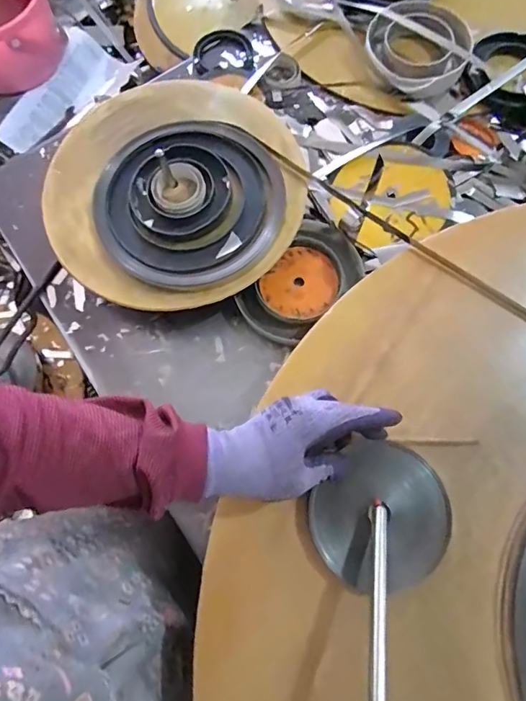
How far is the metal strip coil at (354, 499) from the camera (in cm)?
39.3
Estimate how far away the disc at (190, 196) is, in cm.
51.9
